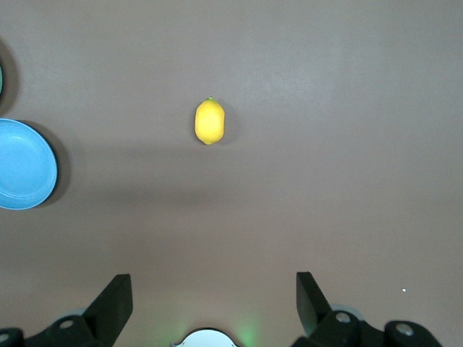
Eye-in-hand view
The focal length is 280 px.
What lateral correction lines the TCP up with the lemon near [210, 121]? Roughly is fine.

3 centimetres left.

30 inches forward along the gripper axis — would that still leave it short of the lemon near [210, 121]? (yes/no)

No.

